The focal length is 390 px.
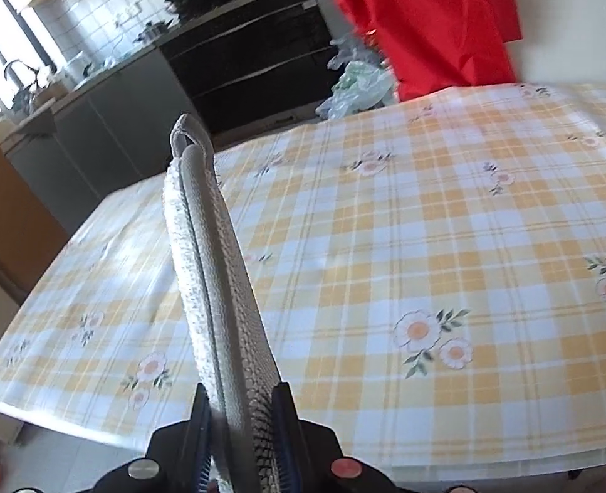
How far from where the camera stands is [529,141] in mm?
443

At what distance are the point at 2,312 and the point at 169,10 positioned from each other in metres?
1.911

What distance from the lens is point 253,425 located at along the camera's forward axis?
9.4 centimetres

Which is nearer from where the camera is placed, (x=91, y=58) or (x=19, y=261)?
(x=19, y=261)

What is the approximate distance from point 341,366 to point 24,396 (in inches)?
17.54

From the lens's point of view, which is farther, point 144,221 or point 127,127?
point 127,127

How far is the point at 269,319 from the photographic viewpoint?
0.366m

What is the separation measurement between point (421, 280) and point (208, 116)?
2.138m

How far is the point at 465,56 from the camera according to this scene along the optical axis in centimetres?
55.8

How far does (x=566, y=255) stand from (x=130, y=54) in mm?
2341

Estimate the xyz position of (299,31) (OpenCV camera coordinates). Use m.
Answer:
(0.022, -1.134, 1.806)

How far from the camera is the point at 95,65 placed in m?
2.134

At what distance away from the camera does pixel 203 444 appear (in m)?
0.082

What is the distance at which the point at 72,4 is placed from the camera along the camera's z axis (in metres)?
2.130

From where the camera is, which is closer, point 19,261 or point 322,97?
point 19,261

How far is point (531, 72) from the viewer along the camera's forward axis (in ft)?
1.802

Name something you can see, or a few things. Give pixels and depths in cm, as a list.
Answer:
- insole [216, 276]: 10.3 cm

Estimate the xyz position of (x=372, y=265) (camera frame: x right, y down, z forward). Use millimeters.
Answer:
(68, 17, 374)
